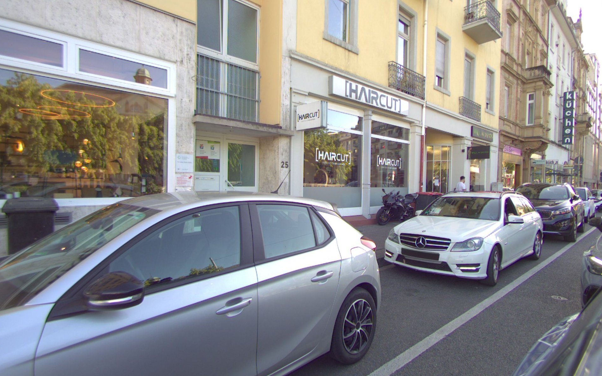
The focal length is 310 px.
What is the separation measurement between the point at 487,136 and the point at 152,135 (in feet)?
53.5

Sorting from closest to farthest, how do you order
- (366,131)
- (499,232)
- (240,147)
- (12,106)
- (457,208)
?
(499,232)
(457,208)
(240,147)
(366,131)
(12,106)

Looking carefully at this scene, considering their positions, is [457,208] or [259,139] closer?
[457,208]

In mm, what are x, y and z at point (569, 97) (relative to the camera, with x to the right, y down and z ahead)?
(24784, -8082, 29179)

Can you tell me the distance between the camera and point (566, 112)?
101 feet

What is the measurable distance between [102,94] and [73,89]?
469mm

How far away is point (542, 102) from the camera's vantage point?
20.7 metres

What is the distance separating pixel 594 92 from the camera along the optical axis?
44835 mm

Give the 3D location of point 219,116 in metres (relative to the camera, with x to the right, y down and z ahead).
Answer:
(-1.67, -1.42, 6.37)

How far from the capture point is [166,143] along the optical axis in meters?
6.09

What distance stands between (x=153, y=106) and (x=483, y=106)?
16.1 meters

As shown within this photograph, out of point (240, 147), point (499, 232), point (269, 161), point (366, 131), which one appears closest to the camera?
point (499, 232)

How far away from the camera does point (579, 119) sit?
3521cm

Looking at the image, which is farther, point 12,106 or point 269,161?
point 12,106

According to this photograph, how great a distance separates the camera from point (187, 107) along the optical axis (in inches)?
240

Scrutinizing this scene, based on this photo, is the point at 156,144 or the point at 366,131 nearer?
the point at 156,144

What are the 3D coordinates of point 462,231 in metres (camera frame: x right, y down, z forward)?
(2.52, 0.65, 4.94)

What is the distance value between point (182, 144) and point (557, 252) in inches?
338

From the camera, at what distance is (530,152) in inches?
886

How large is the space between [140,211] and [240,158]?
735cm

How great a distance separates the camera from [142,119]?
7.96 metres

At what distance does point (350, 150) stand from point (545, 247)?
569cm

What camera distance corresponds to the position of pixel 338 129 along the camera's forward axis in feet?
30.6
